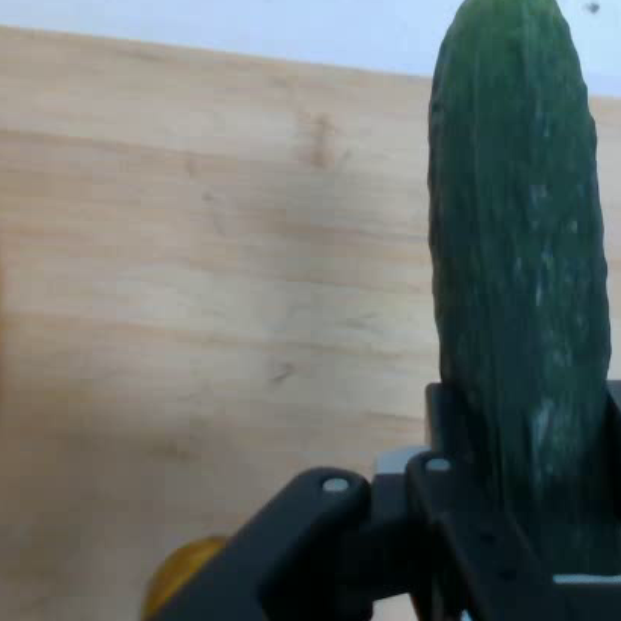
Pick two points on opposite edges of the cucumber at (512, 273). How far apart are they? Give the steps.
Real size ≈ 3.4 cm
Opposite edges: (434, 280), (606, 266)
Size in pixels = √((606 − 434)² + (280 − 266)²) = 173 px
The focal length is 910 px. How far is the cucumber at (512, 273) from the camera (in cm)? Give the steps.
Distance = focal length × real size ÷ size in pixels = 910 × 3.4 ÷ 173 = 17.9 cm
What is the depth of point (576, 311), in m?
0.172
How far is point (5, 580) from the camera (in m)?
0.322
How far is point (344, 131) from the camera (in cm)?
37.4
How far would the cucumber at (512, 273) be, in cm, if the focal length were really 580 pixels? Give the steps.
Distance = focal length × real size ÷ size in pixels = 580 × 3.4 ÷ 173 = 11.4 cm
